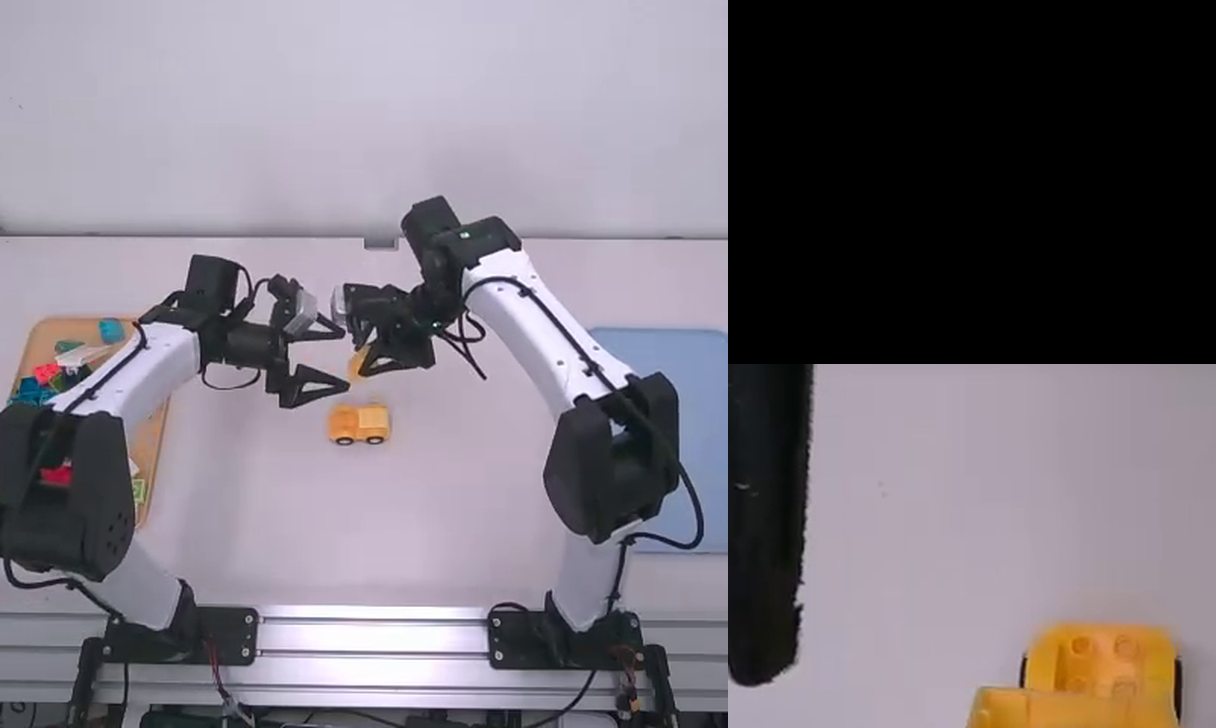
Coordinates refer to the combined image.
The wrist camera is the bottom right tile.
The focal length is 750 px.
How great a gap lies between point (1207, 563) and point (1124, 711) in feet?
0.67

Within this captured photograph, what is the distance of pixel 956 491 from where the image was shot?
33.6 centimetres

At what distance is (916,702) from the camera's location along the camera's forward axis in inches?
12.39

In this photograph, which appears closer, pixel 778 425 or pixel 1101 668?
pixel 778 425

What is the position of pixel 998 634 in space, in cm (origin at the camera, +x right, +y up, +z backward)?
(1.2, -3.7, -31.4)

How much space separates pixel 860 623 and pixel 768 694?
0.161 feet

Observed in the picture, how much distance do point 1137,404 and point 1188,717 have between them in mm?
138

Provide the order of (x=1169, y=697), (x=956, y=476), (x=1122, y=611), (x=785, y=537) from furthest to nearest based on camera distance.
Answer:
(x=956, y=476)
(x=1122, y=611)
(x=1169, y=697)
(x=785, y=537)

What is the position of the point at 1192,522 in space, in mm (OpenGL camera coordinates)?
(93, 10, -308)

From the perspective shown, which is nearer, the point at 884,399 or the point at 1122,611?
the point at 1122,611

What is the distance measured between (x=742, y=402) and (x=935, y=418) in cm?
27.3

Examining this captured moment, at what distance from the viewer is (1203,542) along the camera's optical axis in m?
0.30

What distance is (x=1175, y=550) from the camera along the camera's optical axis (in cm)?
30.6

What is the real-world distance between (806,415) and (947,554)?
222 mm

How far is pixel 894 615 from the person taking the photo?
0.33 metres

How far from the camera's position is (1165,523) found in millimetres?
310

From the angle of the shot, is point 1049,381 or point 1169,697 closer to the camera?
point 1169,697

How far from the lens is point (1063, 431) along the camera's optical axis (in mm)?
333

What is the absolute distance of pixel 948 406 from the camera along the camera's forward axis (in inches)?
13.74

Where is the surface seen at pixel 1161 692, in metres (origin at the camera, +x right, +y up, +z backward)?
(0.068, -0.053, -0.262)

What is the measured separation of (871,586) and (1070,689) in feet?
0.34

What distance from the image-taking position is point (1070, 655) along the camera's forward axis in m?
0.28

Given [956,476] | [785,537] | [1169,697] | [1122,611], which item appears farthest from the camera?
[956,476]
